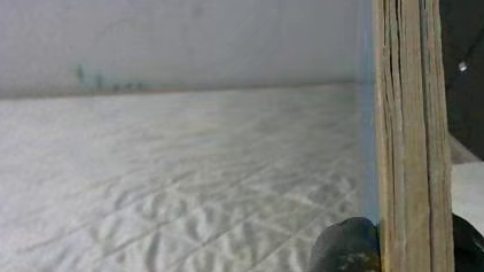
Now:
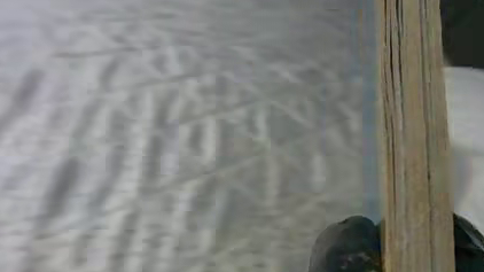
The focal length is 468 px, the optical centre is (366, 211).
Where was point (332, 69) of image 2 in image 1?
[344, 179]
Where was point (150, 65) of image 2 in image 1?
[186, 235]
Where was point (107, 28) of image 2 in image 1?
[140, 208]
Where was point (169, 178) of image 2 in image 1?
out of view
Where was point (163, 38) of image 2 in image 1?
[190, 201]
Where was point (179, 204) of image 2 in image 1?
out of view
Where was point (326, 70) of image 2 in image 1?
[339, 182]
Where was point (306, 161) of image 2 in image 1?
out of view
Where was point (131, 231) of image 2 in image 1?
out of view
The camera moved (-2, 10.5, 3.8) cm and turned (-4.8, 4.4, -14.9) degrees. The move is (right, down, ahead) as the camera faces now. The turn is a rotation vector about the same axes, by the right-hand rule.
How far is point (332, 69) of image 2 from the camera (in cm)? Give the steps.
Match in image 1: (344, 179)
Lens distortion: small
Corrected for the turn = (344, 179) rotated by (4.8, -4.4, 14.9) degrees = (322, 130)
Disparity in y = 130 - 69 = 61 px
Pixels from centre = 130 - 211 = -81 px
Depth = (focal length * move down - pixels from centre * move ahead) / disparity = (468 * 10.5 - (-81) * 3.8) / 61 = (4914 - (-307.8)) / 61 = 5221.8 / 61 = 85.6 cm
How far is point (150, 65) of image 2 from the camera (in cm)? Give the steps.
Match in image 1: (186, 235)
Lens distortion: small
Corrected for the turn = (186, 235) rotated by (4.8, -4.4, 14.9) degrees = (148, 143)
Disparity in y = 143 - 65 = 78 px
Pixels from centre = 143 - 211 = -68 px
Depth = (focal length * move down - pixels from centre * move ahead) / disparity = (468 * 10.5 - (-68) * 3.8) / 78 = (4914 - (-258.4)) / 78 = 5172.4 / 78 = 66.3 cm
